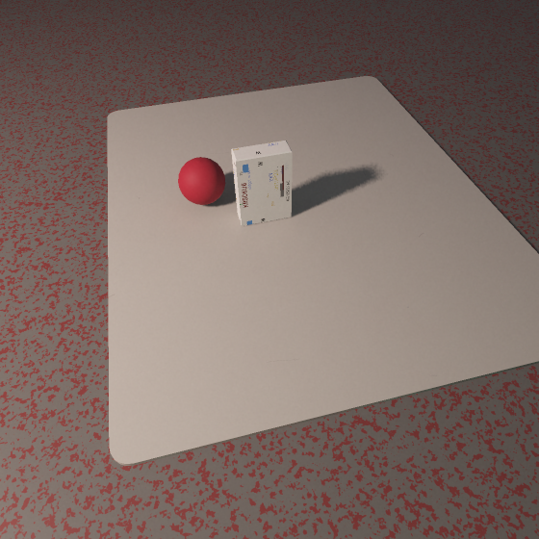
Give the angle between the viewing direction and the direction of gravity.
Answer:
42 degrees
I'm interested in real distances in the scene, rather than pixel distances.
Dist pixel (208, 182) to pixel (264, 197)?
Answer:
4.8 cm
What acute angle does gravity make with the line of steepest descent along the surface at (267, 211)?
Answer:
0 degrees
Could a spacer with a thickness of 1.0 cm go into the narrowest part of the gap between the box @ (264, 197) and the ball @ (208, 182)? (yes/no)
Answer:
yes
